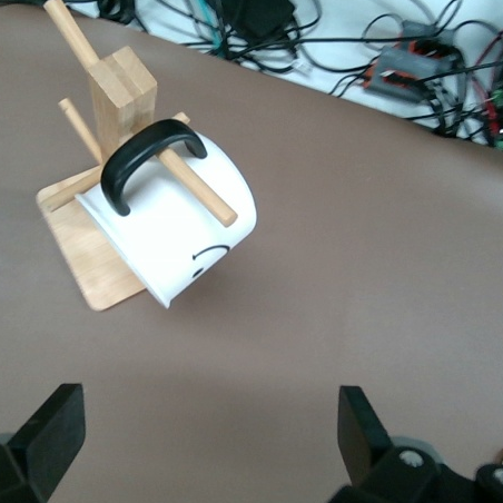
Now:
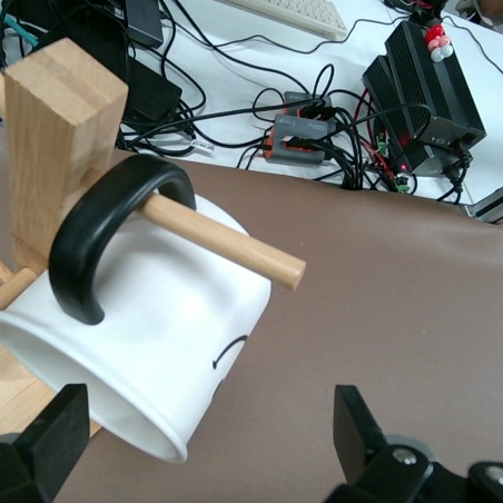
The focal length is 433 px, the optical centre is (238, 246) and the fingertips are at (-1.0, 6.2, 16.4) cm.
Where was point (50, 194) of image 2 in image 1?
[113, 133]
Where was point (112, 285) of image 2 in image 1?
[140, 194]
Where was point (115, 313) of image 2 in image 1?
[136, 211]
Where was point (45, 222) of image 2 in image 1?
[112, 144]
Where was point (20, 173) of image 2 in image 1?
[98, 115]
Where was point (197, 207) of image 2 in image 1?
[207, 155]
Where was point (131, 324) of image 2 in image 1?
[145, 221]
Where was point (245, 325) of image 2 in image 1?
[229, 239]
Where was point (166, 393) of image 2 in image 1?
[156, 265]
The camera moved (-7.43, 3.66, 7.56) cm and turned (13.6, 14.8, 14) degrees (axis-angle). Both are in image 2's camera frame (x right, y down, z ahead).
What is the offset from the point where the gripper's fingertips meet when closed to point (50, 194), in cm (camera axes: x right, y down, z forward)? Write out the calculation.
In image 1: (113, 133)
Lens distortion: small
Without the rotation = (113, 133) rotated by (-13.6, -14.8, -14) degrees = (-29, 282)
Parallax in y = 282 - 194 = 88 px
Pixels from centre = 282 - 246 = 36 px
Depth = (focal length * move down - pixels from centre * move ahead) / parallax = (433 * 3.66 - 36 * 7.56) / 88 = (1584.78 - 272.16) / 88 = 1312.62 / 88 = 14.9 cm
Right of the camera = (x - centre x) * depth / focal length = (50 - 238) * 14.9 / 433 = -6.5 cm
Down from the camera = (y - centre y) * depth / focal length = (194 - 246) * 14.9 / 433 = -1.8 cm
Offset = (right, down, depth) - fingertips = (-6.5, -1.8, 14.9) - (-1.0, 6.2, 16.4) = (-5.5, -8.0, -1.5) cm
Is that point where the fingertips would close? no
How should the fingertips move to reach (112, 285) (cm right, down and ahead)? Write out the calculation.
In image 1: (140, 194)
Lens distortion: small
Without the rotation = (140, 194) rotated by (-13.6, -14.8, -14) degrees = (14, 340)
Parallax in x = 14 - 112 = -98 px
Pixels from centre = 14 - 238 = -224 px
Depth = (focal length * move right - pixels from centre * move ahead) / parallax = (433 * (-7.43) - (-224) * 7.56) / (-98) = (-3217.19 - (-1693.44)) / (-98) = -1523.75 / (-98) = 15.5 cm
Right of the camera = (x - centre x) * depth / focal length = (112 - 238) * 15.5 / 433 = -4.5 cm
Down from the camera = (y - centre y) * depth / focal length = (285 - 246) * 15.5 / 433 = 1.4 cm
Offset = (right, down, depth) - fingertips = (-4.5, 1.4, 15.5) - (-1.0, 6.2, 16.4) = (-3.5, -4.8, -0.9) cm
Is that point where the fingertips would close? no
